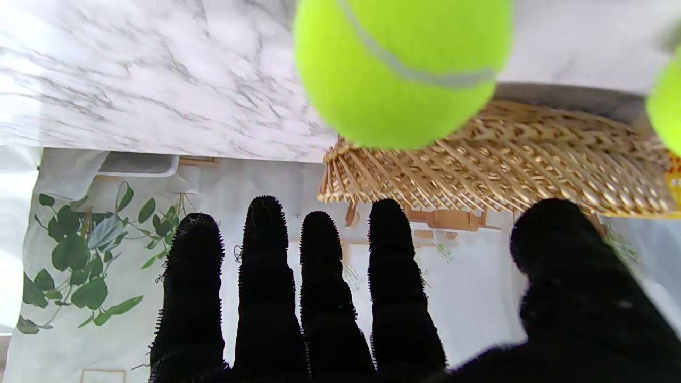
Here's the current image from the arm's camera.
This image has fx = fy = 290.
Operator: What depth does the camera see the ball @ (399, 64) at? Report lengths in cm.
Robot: 7.0 cm
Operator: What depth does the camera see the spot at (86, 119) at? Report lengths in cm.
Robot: 29.6 cm
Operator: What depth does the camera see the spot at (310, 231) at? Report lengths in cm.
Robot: 12.2 cm
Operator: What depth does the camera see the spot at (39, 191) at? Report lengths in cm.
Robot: 63.0 cm
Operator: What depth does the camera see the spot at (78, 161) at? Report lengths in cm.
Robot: 65.4 cm
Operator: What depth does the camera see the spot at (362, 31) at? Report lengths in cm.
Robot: 6.8 cm
